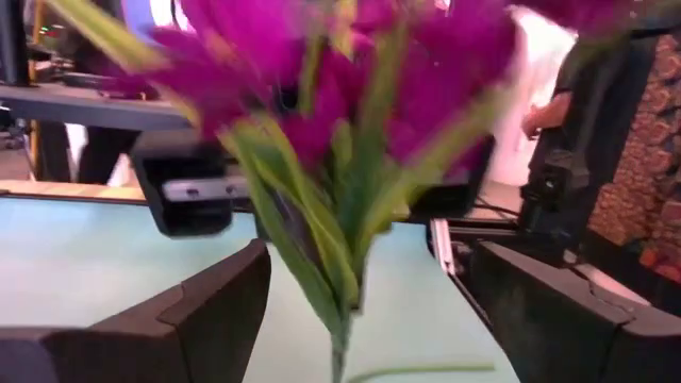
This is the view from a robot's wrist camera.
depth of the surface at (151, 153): 17.0 centimetres
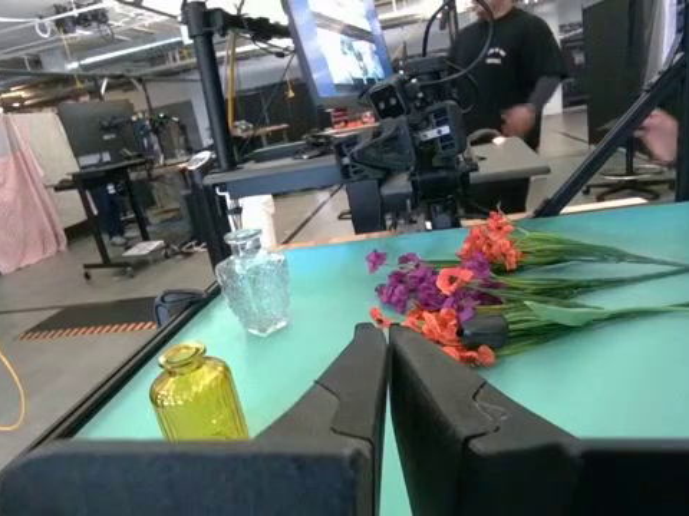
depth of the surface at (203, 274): 389.1 centimetres
